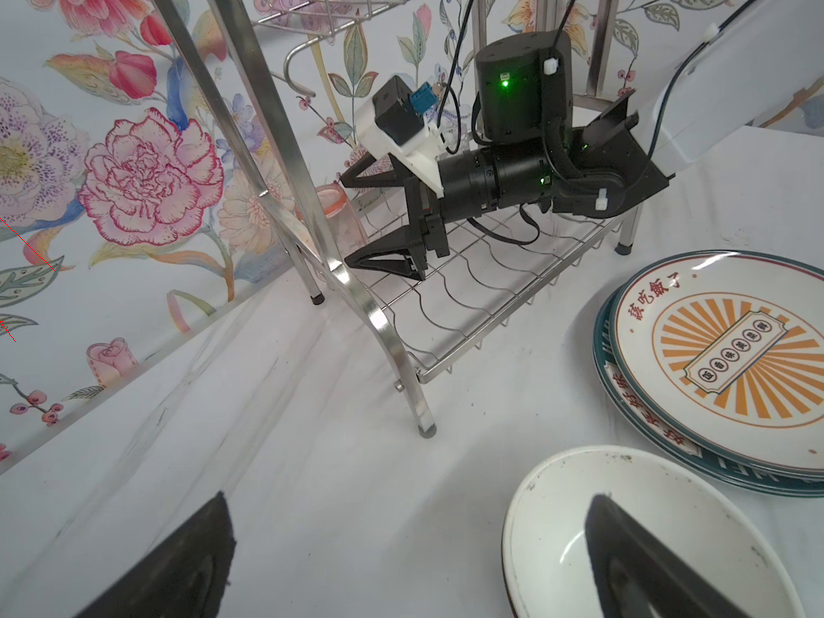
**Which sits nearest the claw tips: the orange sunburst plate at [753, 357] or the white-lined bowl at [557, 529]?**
the white-lined bowl

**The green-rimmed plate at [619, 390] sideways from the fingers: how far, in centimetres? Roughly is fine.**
right 18 cm

